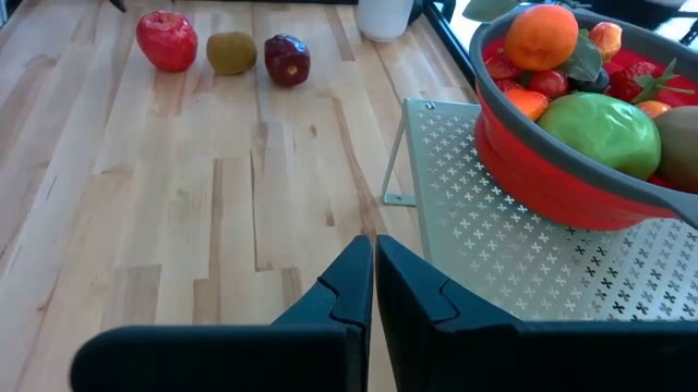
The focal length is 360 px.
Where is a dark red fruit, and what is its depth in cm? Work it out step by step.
Position in the image: (549, 81)
Opposite edges: (532, 75), (566, 90)
Size in the image = sqrt((566 - 532)^2 + (90 - 75)^2) = 37 px
True size ≈ 2.4 cm
Distance from the camera = focal length * true size / size in the image = 360 * 2.4 / 37 = 23.4 cm
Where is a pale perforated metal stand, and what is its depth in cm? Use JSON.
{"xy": [558, 272], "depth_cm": 22.5}
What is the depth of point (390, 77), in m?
0.572
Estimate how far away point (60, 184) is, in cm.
38.0
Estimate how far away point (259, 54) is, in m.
0.570
